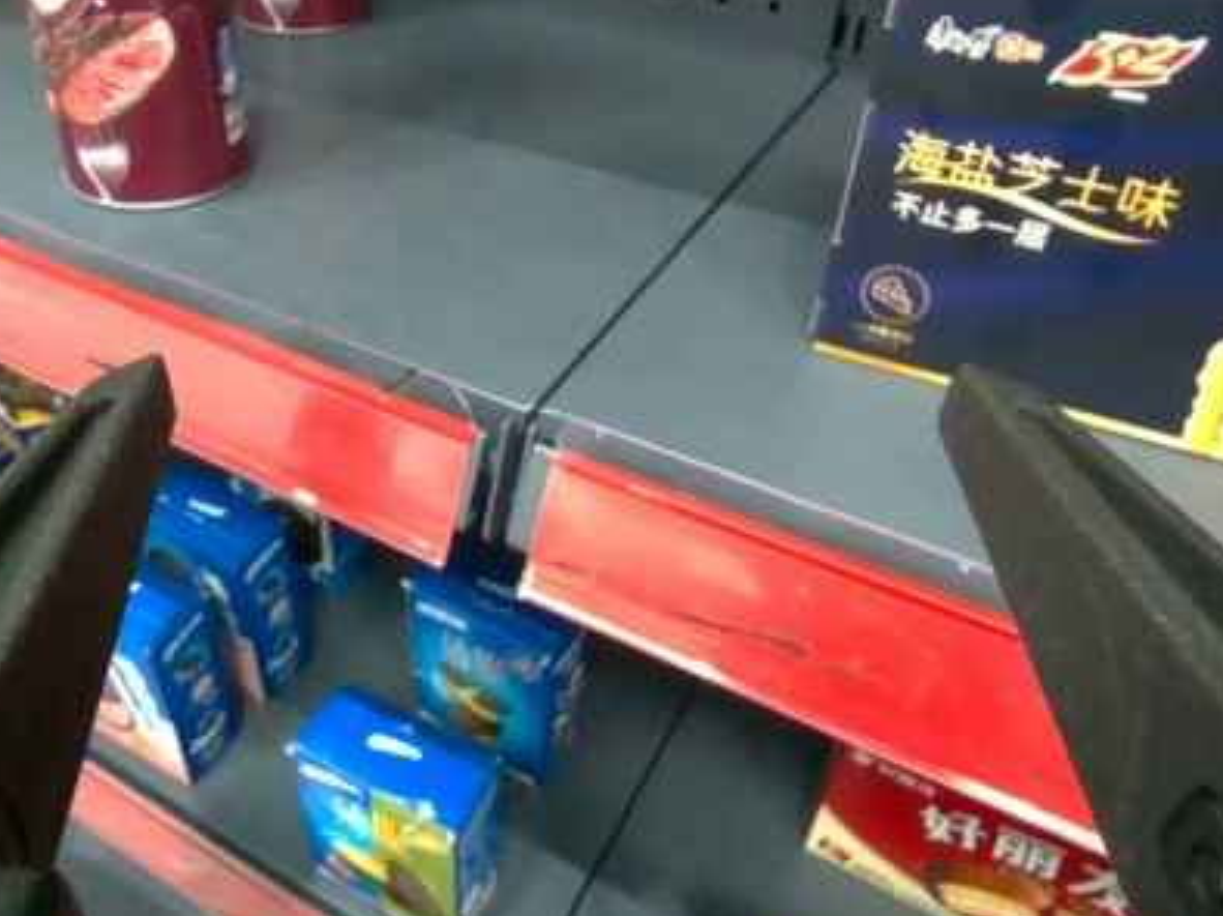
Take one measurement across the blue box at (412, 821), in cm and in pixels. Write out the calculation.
Physical size ≈ 12.7 cm
Edge pixels: (295, 759), (498, 867)
Size in pixels = sqrt((498 - 295)^2 + (867 - 759)^2) = 230 px
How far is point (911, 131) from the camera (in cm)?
25.3
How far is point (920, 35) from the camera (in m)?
0.239
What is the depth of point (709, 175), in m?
0.382
